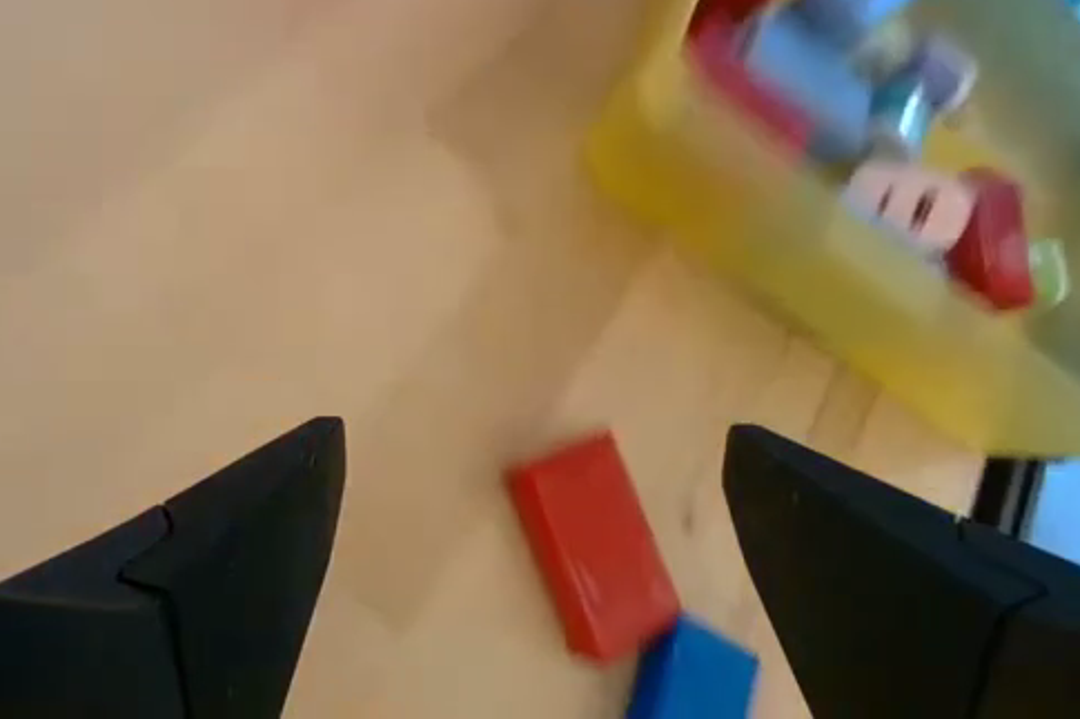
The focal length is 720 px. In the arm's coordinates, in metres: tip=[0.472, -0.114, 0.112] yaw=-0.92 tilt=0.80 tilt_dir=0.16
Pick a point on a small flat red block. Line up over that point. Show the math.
Small flat red block: at (593, 537)
Where the gripper would land: (332, 509)
Gap right in the image ≈ 0.075 m
Gap up in the image ≈ -0.007 m
Image right, in the arm's axes = (cos(yaw), sin(yaw)) = (cos(-0.92), sin(-0.92)) = (0.606, -0.796)
Image up, in the arm's axes = (-sin(yaw), cos(yaw)) = (0.796, 0.606)
Move = gap right × image right + gap up × image up = 0.075 × (0.606, -0.796) + (-0.007) × (0.796, 0.606) = (0.040, -0.064) m
Target = tip + move = (0.472, -0.114) + (0.040, -0.064) = (0.512, -0.178) m
Length of the move = √(0.040² + (-0.064)²) = 0.075 m
Lined up before moving (within 0.02 m)? 0.075 ≥ 0.02, so no
